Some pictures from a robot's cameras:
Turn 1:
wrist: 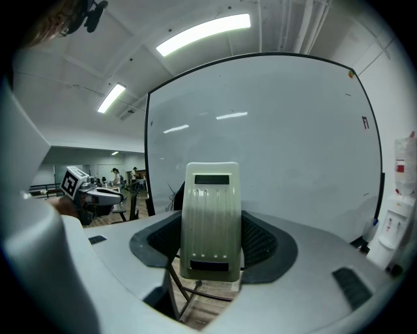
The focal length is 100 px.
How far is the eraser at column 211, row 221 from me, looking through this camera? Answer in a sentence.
I'd say 7.7 centimetres.
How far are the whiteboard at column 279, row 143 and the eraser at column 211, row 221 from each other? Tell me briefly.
31.5 centimetres or so.
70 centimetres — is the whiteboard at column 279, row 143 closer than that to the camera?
Yes.
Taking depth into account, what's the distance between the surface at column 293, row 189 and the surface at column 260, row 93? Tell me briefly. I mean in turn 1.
Looks like 34.3 centimetres.
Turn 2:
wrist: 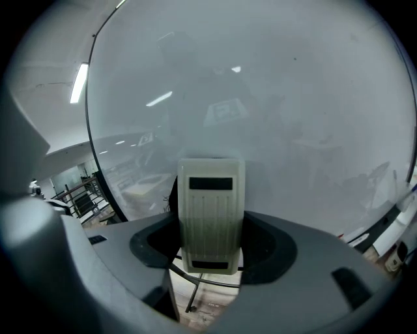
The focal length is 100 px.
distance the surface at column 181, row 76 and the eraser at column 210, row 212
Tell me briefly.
Looks like 13.6 centimetres.
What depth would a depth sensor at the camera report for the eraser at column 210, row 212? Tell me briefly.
7.6 centimetres from the camera.
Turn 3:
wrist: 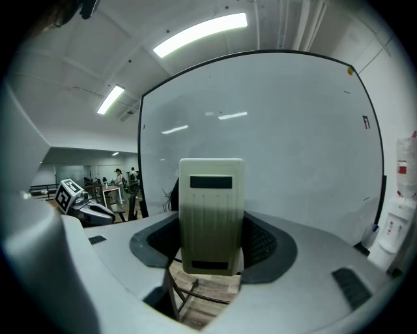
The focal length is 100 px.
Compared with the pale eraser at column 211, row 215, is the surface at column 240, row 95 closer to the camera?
No.
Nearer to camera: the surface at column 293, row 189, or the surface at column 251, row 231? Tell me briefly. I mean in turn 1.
Should be the surface at column 251, row 231.
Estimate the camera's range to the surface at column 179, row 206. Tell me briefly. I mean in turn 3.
Estimated at 7.9 centimetres.
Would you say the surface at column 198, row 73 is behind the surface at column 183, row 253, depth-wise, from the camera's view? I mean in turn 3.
Yes.
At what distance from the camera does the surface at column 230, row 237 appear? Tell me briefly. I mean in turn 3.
Close to 7.4 centimetres.
